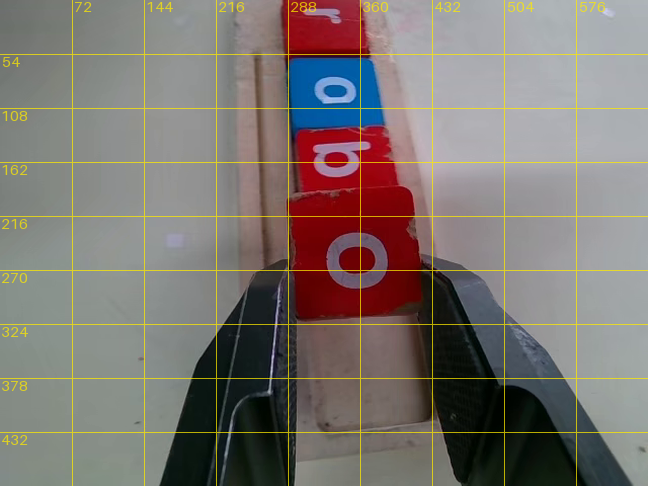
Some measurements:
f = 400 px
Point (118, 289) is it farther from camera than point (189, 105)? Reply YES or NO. NO.
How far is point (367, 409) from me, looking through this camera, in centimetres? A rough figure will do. 11
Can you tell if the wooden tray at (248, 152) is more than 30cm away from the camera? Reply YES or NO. NO.
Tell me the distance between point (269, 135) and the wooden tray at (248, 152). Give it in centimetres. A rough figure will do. 1
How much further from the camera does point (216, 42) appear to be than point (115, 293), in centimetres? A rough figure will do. 4
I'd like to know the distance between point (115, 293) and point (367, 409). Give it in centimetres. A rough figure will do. 8
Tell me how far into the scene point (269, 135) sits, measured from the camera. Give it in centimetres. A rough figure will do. 14
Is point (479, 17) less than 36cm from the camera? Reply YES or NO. YES.
